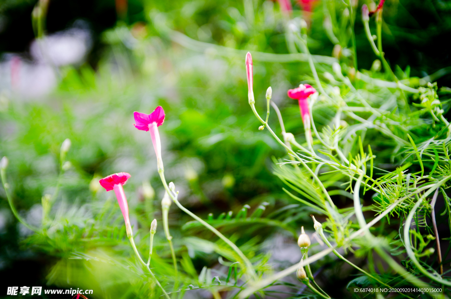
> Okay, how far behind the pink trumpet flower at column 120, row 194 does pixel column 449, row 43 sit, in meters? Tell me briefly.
That's about 0.083 m.
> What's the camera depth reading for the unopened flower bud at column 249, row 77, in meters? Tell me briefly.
Around 0.156 m.
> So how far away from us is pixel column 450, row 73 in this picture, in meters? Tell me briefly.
Roughly 0.240 m.
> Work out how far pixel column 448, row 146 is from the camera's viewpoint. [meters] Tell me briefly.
I'd estimate 0.163 m.
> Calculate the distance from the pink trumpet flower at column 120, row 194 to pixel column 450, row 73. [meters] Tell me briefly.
I get 0.272 m.
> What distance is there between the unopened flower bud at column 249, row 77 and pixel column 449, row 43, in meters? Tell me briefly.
Roughly 0.212 m.
